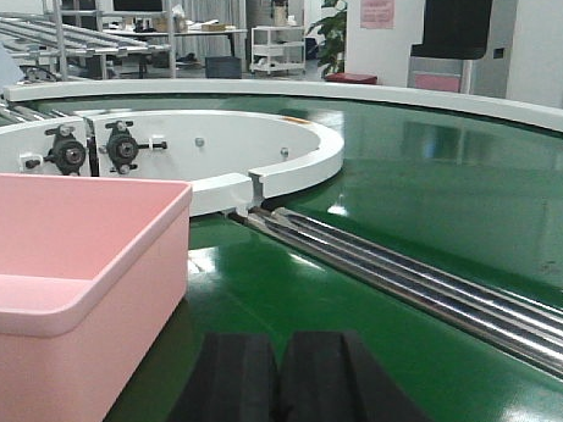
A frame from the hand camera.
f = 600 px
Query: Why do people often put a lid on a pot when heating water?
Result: A lid traps heat and steam, so the water boils faster.
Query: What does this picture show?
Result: It shows an indoor workspace with a glossy green surface, a plastic bin at the left, a curved white-rimmed structure with metal rails, and shelves and a plant in the background.
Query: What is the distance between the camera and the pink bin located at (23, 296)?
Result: 21 inches
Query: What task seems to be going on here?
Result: The gripper seems to be positioned over the work surface near a bin, but it's not clear what task it is doing.
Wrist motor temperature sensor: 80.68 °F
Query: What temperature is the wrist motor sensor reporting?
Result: The wrist motor sensor is reporting 80.68 °F.
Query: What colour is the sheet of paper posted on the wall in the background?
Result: The sheet of paper on the wall is pink.
